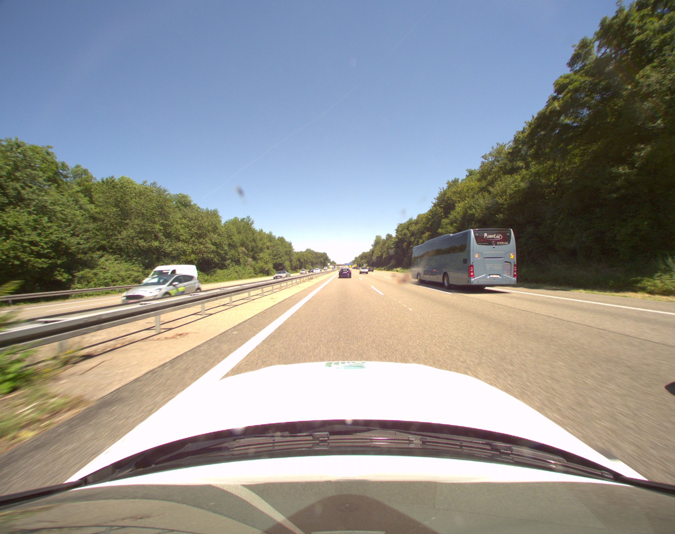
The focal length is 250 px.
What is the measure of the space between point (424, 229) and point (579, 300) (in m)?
49.5

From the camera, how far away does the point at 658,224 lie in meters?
14.1

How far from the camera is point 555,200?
20.9m

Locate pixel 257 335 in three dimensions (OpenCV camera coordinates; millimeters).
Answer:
(-1870, 1530, 5587)

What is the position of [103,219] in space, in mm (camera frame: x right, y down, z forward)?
(-30335, -5690, 32052)

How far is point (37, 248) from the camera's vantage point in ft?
71.2

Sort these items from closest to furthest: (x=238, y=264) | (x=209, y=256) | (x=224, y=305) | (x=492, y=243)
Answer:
1. (x=224, y=305)
2. (x=492, y=243)
3. (x=209, y=256)
4. (x=238, y=264)

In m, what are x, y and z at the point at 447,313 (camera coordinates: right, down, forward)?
(3.26, 1.45, 7.85)

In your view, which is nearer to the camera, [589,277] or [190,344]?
[190,344]

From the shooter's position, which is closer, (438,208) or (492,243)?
(492,243)

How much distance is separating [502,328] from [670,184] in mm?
17112

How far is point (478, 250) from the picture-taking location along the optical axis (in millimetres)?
12480

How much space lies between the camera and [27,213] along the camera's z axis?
2401 centimetres

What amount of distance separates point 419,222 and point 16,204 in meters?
70.0

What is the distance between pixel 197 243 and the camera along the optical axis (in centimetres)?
5172

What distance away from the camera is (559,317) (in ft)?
22.9

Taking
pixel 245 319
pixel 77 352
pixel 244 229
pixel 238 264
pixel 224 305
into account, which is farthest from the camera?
pixel 244 229

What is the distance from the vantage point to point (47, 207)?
24673 millimetres

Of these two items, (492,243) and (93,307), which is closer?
(93,307)

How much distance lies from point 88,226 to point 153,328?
105 ft

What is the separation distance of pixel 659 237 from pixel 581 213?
5.54m

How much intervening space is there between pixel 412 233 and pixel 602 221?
5332 cm

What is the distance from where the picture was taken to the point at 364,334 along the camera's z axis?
555 centimetres
